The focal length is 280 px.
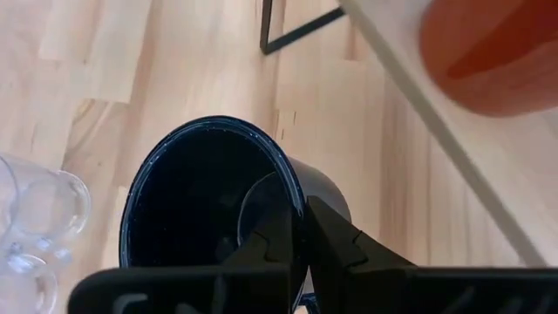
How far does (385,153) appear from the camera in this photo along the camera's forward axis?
284 millimetres

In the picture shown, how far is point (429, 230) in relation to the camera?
0.893 feet

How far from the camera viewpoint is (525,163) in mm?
135

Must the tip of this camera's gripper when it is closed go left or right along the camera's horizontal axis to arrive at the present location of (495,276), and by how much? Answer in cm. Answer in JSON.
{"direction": "right", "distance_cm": 1.7}

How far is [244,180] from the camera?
152 mm

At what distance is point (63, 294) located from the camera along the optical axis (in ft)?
0.753

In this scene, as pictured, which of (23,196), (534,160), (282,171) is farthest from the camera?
(23,196)

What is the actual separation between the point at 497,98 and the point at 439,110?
0.074 ft

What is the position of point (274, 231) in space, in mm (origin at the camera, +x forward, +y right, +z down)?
(75, -1, 19)

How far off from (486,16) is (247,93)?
0.208 meters

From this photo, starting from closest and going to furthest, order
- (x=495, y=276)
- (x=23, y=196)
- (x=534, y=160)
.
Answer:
(x=495, y=276), (x=534, y=160), (x=23, y=196)

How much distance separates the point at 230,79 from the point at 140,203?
0.625 feet

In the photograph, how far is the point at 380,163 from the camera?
0.281 m

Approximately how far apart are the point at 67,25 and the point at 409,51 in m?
0.313

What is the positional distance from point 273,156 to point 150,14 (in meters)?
0.269

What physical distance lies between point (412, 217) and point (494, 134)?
0.156 metres

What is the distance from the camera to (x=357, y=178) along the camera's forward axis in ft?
0.905

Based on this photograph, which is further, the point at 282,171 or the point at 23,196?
the point at 23,196

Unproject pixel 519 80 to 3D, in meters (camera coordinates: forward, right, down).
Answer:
(0.106, 0.091, -0.029)

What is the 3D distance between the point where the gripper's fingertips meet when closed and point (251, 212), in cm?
5.4

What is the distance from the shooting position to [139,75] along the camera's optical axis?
0.272 metres

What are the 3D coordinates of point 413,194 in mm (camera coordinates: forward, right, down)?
(278, 133, 35)

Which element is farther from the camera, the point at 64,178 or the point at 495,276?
the point at 64,178

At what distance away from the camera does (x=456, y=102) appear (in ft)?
0.439

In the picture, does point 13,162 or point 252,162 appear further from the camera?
point 13,162

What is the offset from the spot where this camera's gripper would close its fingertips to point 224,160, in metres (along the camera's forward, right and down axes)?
(0.030, -0.037, -0.018)

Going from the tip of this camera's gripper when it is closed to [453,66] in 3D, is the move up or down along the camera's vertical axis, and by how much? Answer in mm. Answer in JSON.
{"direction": "up", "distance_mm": 58}
